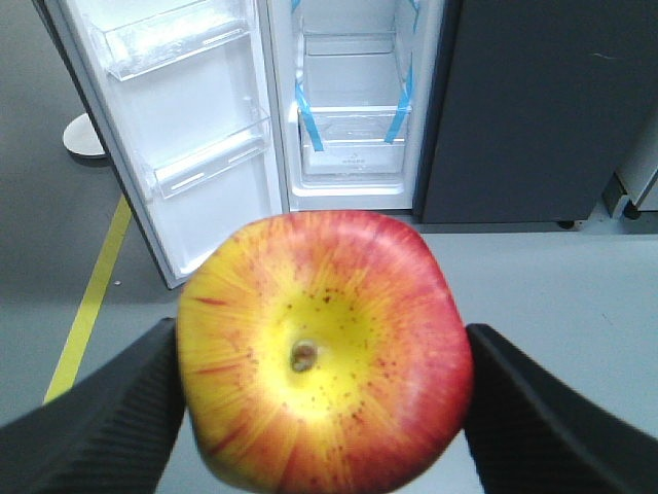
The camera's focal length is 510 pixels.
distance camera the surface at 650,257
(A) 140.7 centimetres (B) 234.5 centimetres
A
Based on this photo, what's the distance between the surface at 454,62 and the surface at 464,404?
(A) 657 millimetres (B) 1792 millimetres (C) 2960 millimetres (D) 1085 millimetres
D
